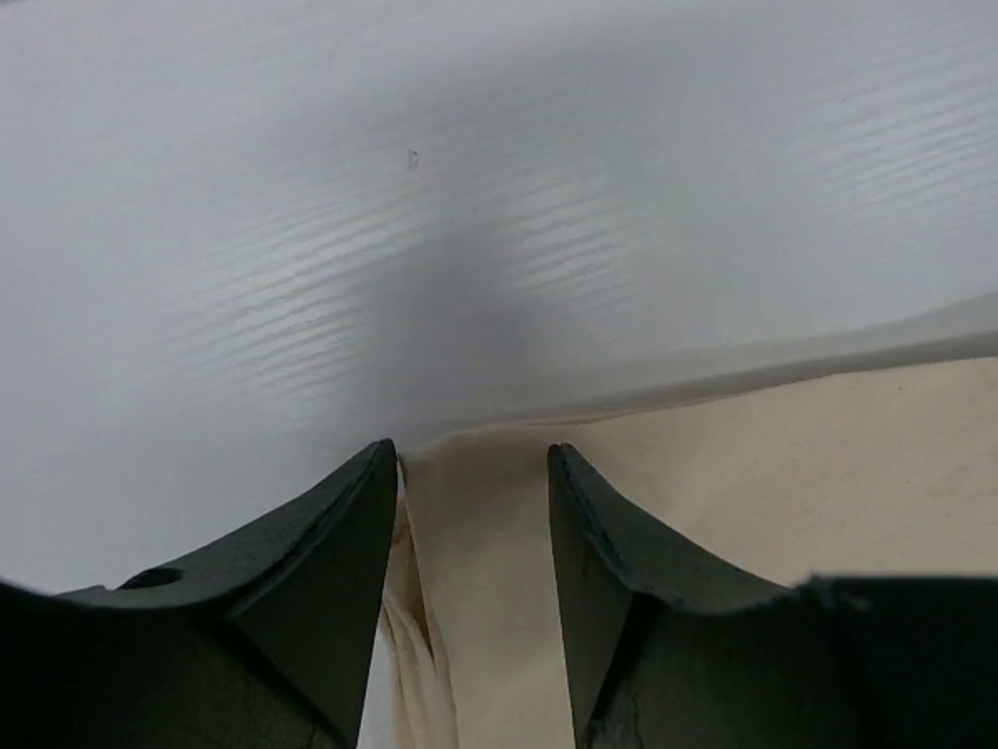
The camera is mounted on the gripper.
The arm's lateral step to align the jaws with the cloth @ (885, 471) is 0.112 meters to the right.
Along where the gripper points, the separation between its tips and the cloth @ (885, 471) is 0.014 meters.
